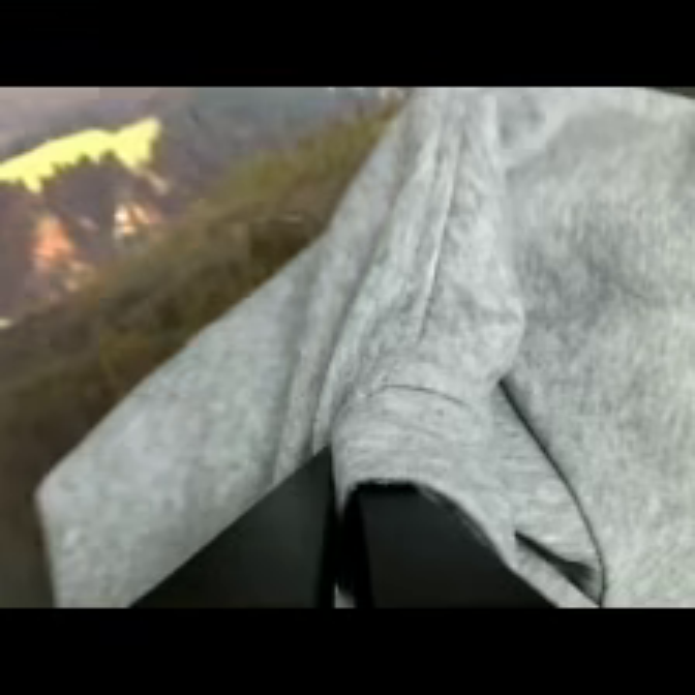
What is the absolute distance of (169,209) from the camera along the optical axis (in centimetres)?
25.5

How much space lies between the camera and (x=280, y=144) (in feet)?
0.833

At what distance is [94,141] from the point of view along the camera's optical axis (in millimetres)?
250

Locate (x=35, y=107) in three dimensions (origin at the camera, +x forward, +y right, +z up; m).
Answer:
(0.247, -0.096, 0.084)

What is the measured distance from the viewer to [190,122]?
251 mm

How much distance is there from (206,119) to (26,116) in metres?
0.059

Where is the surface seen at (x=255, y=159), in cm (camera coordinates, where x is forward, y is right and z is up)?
(25.4, -2.3, 6.8)

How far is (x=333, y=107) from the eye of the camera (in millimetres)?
253

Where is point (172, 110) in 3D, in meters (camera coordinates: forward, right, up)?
(0.250, -0.051, 0.084)

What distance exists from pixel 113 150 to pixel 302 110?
6.5 centimetres

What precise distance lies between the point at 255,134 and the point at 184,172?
0.090 feet

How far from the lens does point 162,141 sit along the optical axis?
0.826ft

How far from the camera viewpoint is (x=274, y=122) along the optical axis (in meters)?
0.253

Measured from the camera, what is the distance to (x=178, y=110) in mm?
250

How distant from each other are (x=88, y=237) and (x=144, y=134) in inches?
1.56

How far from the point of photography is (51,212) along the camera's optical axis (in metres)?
0.252

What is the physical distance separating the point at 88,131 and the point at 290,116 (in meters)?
0.068

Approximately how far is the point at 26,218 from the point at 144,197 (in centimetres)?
4.0
